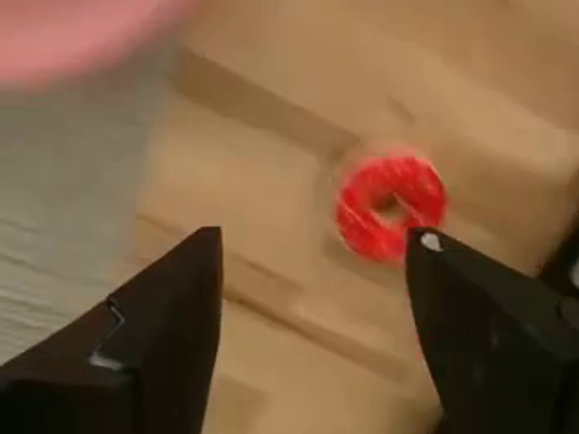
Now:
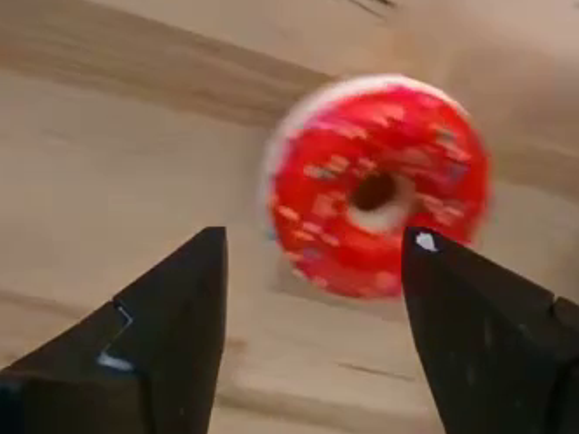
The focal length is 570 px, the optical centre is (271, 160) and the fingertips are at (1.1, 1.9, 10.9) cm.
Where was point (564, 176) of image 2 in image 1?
[489, 219]
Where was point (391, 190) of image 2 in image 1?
[394, 204]
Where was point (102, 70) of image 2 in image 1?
[263, 120]
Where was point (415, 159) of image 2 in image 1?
[410, 191]
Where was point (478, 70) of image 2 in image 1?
[447, 151]
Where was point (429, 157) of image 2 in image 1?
[417, 191]
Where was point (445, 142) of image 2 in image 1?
[426, 184]
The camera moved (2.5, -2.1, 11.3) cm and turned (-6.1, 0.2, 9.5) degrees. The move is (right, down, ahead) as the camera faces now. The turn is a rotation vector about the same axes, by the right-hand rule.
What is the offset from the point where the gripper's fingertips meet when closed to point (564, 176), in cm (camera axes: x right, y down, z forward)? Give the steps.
Same point in image 1: (489, 219)
Lens distortion: small
With the camera's turn undone = (489, 219) rotated by (6.1, -0.2, -9.5) degrees = (488, 122)
Parallax in x = 488 - 564 = -76 px
Pixels from centre = 488 - 271 = 217 px
Depth = (focal length * move right - pixels from centre * move ahead) / parallax = (570 * 2.5 - 217 * 11.3) / (-76) = (1425 - 2452.1) / (-76) = -1027.1 / (-76) = 13.5 cm
Right of the camera = (x - centre x) * depth / focal length = (564 - 271) * 13.5 / 570 = 6.9 cm
Down from the camera = (y - centre y) * depth / focal length = (176 - 160) * 13.5 / 570 = 0.4 cm
From the fingertips = (right, down, depth) - fingertips = (6.9, 0.4, 13.5) - (1.1, 1.9, 10.9) = (5.8, -1.5, 2.6) cm
Is that point where the fingertips would close? no
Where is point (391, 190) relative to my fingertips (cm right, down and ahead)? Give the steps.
Same point in image 1: (394, 204)
Lens distortion: small
With the camera's turn undone = (394, 204) rotated by (6.1, -0.2, -9.5) degrees = (392, 123)
Parallax in y = 123 - 190 = -67 px
Pixels from centre = 123 - 160 = -37 px
Depth = (focal length * move down - pixels from centre * move ahead) / parallax = (570 * (-2.1) - (-37) * 11.3) / (-67) = (-1197 - (-418.1)) / (-67) = -778.9 / (-67) = 11.6 cm
Right of the camera = (x - centre x) * depth / focal length = (391 - 271) * 11.6 / 570 = 2.4 cm
Down from the camera = (y - centre y) * depth / focal length = (190 - 160) * 11.6 / 570 = 0.6 cm
From the fingertips = (right, down, depth) - fingertips = (2.4, 0.6, 11.6) - (1.1, 1.9, 10.9) = (1.3, -1.3, 0.7) cm
Is that point where the fingertips would close? maybe
